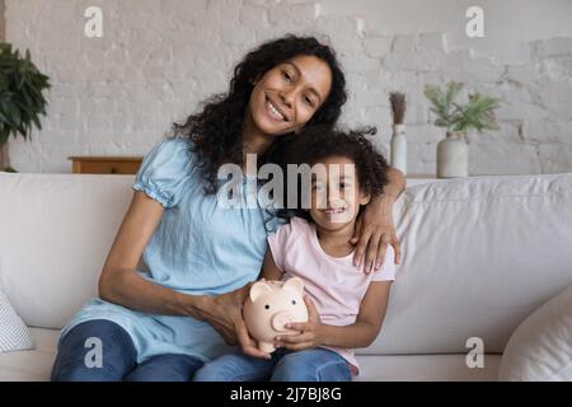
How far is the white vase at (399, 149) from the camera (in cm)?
257.2
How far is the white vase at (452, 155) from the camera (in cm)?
242.2
